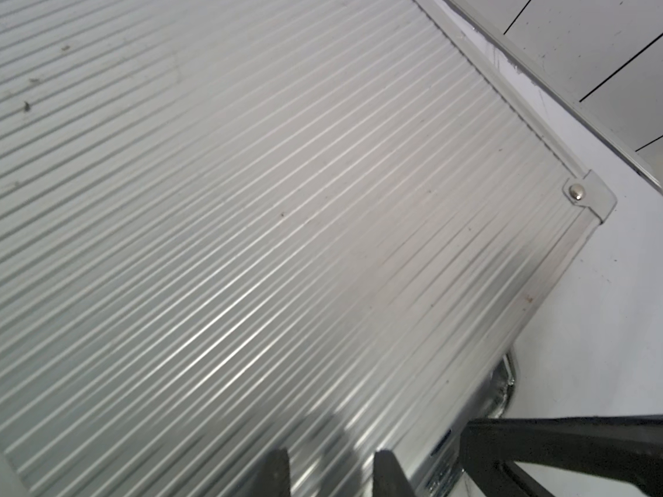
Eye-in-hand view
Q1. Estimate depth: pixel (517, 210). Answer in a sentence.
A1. From where the picture was taken, pixel (517, 210) is about 0.137 m away.

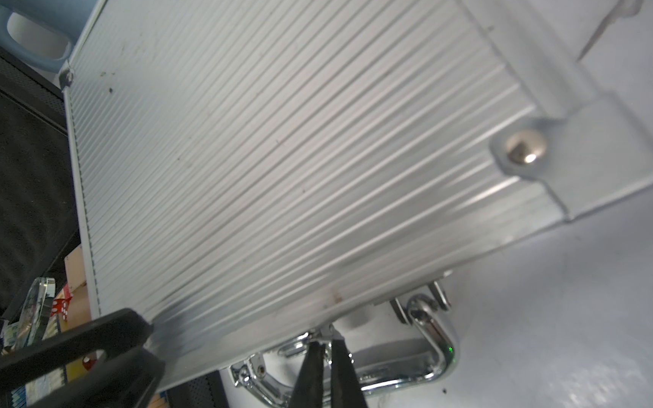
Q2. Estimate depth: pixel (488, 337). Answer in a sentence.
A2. From where the picture was taken, pixel (488, 337) is about 0.099 m away.

